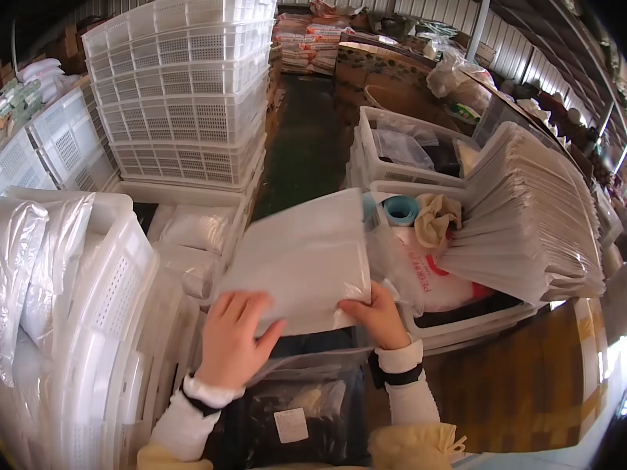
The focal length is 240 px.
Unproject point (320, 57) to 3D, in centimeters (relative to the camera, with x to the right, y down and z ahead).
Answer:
(14.2, -264.5, 287.2)

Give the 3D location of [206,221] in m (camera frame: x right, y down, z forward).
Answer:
(-0.350, -0.044, 0.735)

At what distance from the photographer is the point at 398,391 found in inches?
11.60

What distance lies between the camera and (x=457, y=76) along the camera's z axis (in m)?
1.031

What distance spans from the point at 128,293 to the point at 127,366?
9.4 cm

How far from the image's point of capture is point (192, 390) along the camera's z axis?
0.201 meters

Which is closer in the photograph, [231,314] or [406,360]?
[231,314]

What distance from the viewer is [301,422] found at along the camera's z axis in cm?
31.0

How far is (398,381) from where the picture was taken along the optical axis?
11.77 inches

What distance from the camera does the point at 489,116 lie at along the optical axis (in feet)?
2.906

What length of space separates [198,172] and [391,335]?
786 mm

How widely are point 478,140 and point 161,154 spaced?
4.680 ft

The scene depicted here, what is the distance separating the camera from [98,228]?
0.696ft

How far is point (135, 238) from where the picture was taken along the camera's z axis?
8.95 inches

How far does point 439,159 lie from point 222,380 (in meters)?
0.872

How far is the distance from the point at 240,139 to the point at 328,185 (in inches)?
31.13

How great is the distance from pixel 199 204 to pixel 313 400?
0.733 metres

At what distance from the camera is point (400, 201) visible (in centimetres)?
55.7

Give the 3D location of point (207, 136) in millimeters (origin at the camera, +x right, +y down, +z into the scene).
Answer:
(-326, -307, 653)
